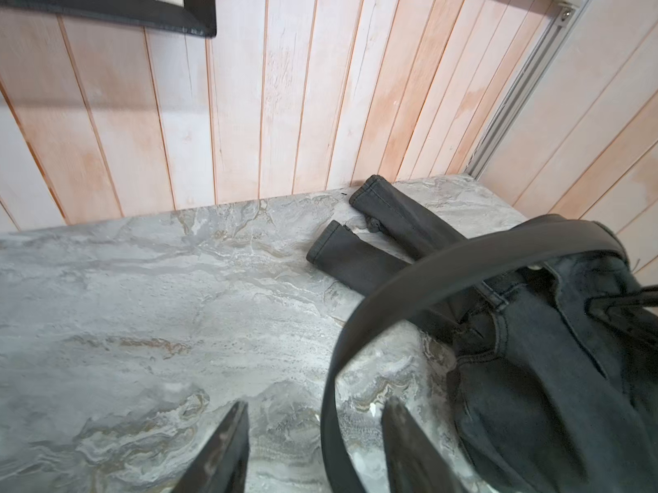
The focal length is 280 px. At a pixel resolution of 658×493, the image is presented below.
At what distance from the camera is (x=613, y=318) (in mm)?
257

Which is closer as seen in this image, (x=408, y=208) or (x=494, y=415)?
(x=494, y=415)

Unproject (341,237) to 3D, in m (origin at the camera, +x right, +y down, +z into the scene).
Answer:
(0.018, -0.013, 0.442)

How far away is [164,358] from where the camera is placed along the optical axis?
0.276 m

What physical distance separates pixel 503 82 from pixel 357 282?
579 millimetres

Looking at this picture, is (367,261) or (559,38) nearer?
(367,261)

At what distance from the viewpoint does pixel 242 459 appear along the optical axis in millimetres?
80

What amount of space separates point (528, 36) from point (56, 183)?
33.45 inches

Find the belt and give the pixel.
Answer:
[332,384]

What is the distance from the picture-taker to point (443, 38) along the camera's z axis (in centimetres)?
49.1

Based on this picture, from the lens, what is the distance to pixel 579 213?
2.093ft

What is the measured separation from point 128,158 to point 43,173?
0.288 feet

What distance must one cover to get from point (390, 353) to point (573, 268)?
0.653ft

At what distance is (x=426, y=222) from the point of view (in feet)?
1.666

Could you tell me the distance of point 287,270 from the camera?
39.5 cm

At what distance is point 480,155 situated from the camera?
0.760 metres

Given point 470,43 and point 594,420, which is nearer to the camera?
point 594,420

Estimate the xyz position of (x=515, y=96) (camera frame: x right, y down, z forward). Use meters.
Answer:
(0.436, -0.329, 0.675)
